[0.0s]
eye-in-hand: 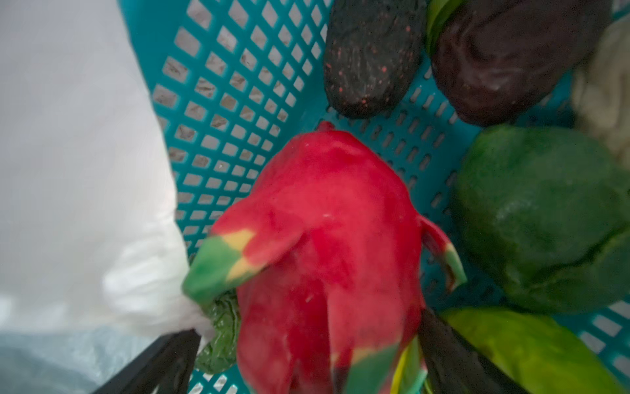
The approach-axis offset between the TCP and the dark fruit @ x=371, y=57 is 2in.
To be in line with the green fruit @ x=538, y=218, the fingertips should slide 3in to the right.
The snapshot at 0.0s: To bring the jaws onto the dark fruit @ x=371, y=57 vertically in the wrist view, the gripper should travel 4in up.
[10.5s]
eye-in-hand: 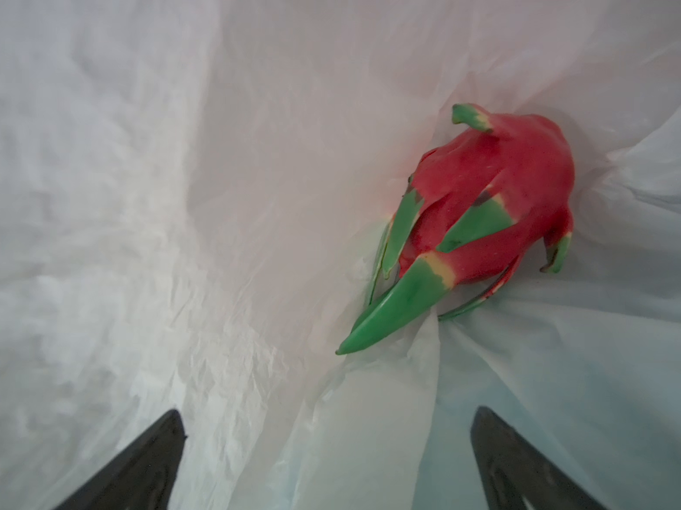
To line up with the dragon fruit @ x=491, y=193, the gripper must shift right.
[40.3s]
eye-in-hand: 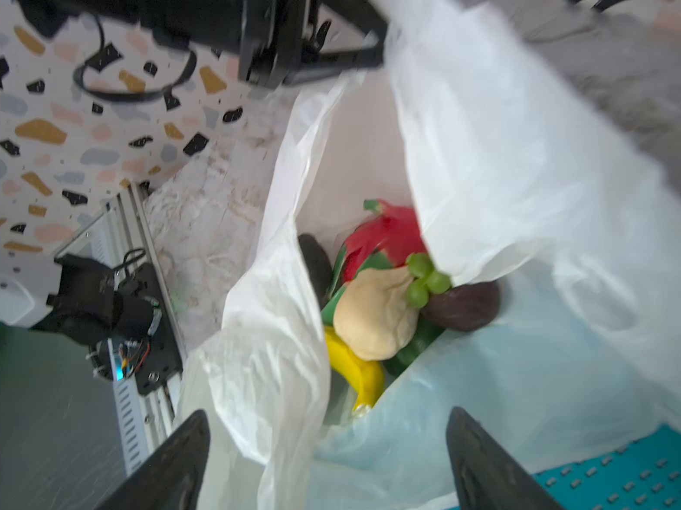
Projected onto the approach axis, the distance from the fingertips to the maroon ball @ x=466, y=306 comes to 4in.
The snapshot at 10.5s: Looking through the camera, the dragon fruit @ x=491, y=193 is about 6in away.
